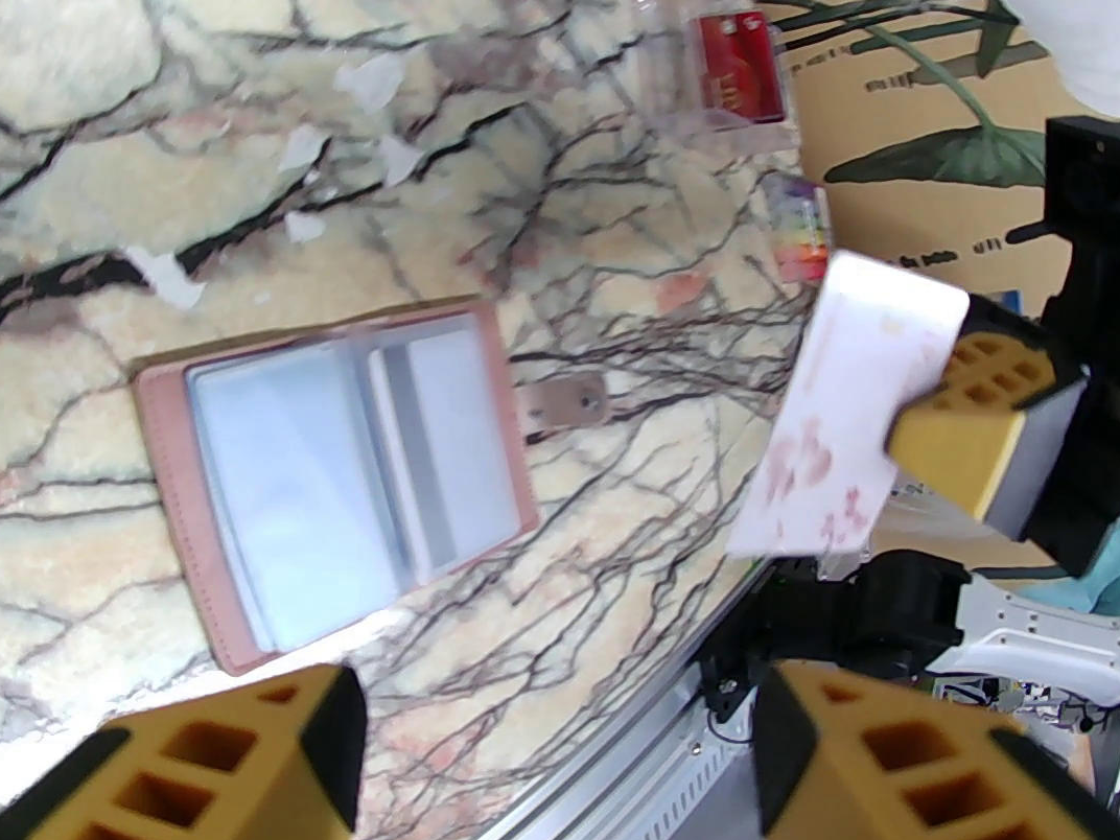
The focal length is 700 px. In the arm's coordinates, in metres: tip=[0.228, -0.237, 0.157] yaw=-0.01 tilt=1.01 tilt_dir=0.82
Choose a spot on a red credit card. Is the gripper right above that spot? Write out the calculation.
Red credit card: at (738, 77)
Spot straight below the gripper: (178, 567)
Offset right in the picture ~ 0.309 m
Offset up in the picture ~ 0.299 m
Picture right, in the arm's axes = (cos(yaw), sin(yaw)) = (cos(-0.01), sin(-0.01)) = (1.000, -0.010)
Picture up, in the arm's axes = (-sin(yaw), cos(yaw)) = (0.010, 1.000)
Move = offset right * picture right + offset up * picture up = 0.309 * (1.000, -0.010) + 0.299 * (0.010, 1.000) = (0.312, 0.296) m
Target = tip + move = (0.228, -0.237) + (0.312, 0.296) = (0.540, 0.059) m
Length of the move = sqrt(0.312**2 + 0.296**2) = 0.430 m
Lined up (within 0.02 m)? 0.430 >= 0.02, so no
